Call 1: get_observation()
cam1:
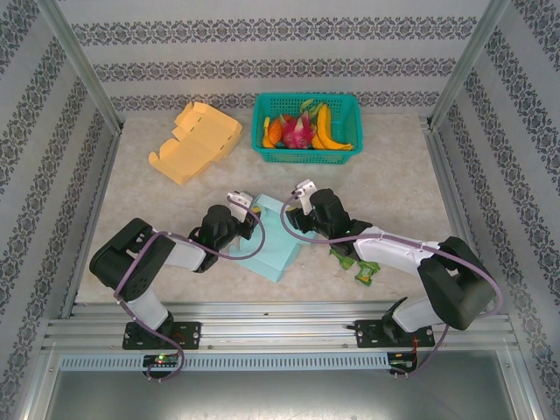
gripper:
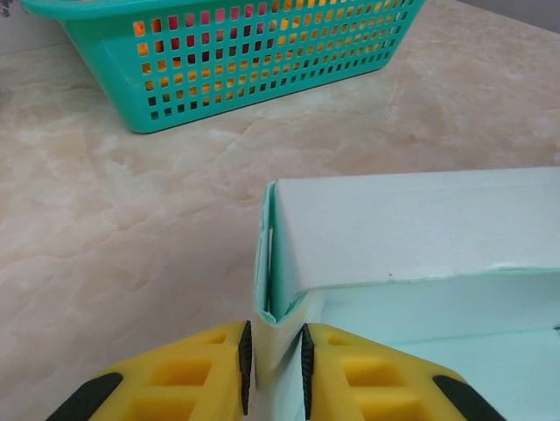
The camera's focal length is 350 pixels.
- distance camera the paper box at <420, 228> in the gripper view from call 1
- 3.2 inches
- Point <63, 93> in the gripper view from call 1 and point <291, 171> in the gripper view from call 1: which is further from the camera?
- point <63, 93> in the gripper view from call 1
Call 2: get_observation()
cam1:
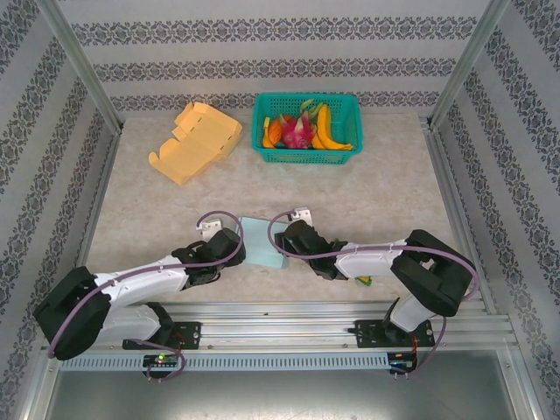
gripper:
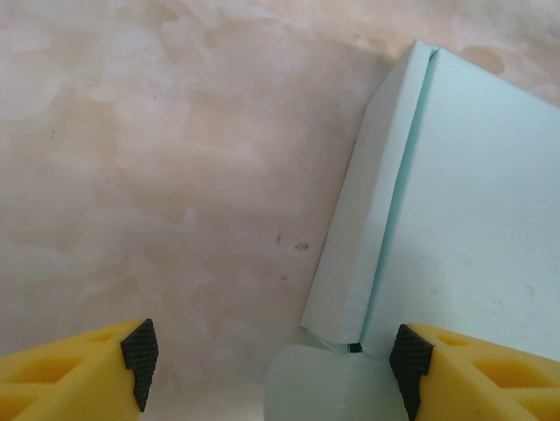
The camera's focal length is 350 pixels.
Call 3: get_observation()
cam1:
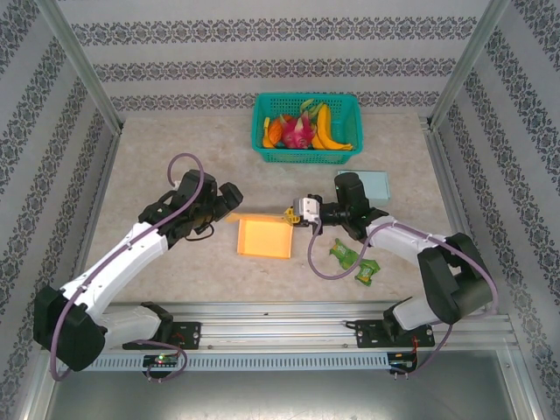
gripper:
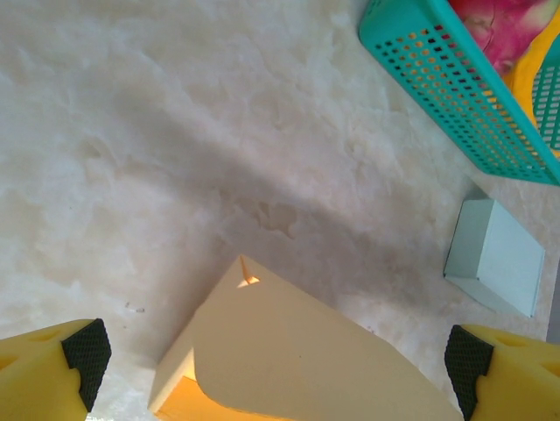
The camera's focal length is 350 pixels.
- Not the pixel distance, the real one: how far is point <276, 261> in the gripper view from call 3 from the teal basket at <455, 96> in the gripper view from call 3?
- 9.5 inches
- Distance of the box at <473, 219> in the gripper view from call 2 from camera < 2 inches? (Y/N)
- N
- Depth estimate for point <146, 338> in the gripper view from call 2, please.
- 3.5 inches
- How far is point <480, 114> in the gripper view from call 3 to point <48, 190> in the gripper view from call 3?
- 15.0 inches
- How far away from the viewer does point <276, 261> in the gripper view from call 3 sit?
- 11.6 inches
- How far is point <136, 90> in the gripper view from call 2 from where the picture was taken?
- 5.2 inches
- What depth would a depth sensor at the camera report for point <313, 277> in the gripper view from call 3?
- 12.4 inches
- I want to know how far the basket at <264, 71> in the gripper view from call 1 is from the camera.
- 11.3 inches
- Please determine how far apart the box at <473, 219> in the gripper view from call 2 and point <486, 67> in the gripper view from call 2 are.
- 4.2 inches
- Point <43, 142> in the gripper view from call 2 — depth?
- 4.7 inches
